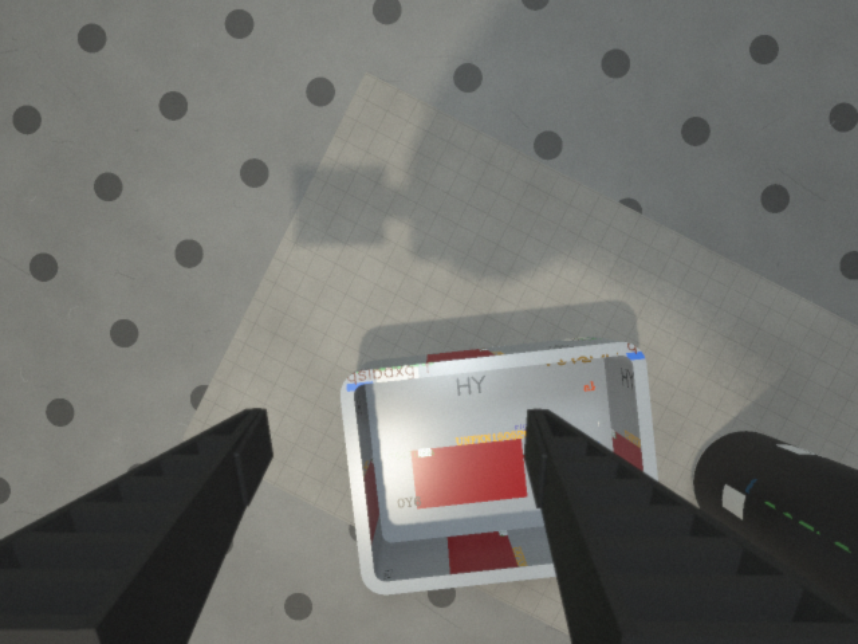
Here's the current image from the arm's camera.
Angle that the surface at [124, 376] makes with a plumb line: 90°
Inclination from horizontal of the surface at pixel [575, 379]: 0°
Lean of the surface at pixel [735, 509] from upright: 0°
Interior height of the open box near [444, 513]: 1.5 in
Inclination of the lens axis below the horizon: 88°
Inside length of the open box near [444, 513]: 4.8 in
